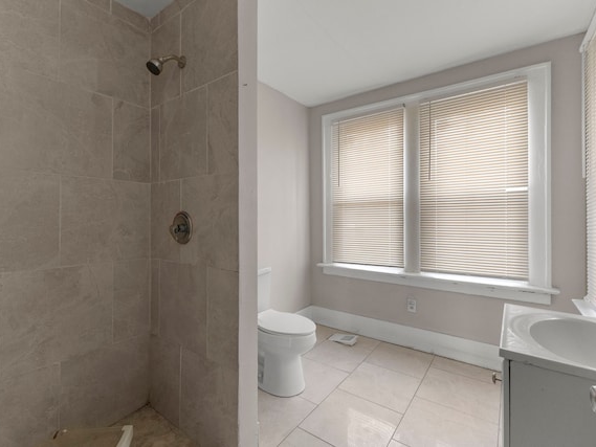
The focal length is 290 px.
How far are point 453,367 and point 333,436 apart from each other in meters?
1.20

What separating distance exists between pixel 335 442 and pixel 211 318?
1.04 meters

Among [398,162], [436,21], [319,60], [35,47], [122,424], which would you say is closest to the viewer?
[35,47]

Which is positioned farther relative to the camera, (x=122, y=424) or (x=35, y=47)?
(x=122, y=424)

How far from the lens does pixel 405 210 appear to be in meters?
2.59

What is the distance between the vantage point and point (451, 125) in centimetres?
237

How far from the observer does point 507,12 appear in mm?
1699

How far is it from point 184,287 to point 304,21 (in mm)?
1710

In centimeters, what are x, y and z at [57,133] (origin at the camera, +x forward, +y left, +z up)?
(102, 87, 32)

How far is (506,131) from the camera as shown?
216cm

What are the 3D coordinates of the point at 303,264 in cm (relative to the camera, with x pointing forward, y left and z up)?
(306, -5, -44)

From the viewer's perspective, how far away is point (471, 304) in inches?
89.6

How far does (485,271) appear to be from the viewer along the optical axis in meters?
2.25

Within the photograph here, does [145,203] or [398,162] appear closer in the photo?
[145,203]

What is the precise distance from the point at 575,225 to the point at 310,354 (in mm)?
2117

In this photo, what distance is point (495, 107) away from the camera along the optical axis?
2.20 metres

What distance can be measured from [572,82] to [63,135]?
290 centimetres

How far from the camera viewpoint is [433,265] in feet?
8.14

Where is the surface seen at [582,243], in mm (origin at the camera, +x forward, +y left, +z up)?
(1895, -1880, -131)

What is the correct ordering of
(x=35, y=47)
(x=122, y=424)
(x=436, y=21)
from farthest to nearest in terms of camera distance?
(x=436, y=21) → (x=122, y=424) → (x=35, y=47)

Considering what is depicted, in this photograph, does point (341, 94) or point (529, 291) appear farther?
point (341, 94)

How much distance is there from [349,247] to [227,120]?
2.23 meters

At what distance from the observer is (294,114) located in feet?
9.64
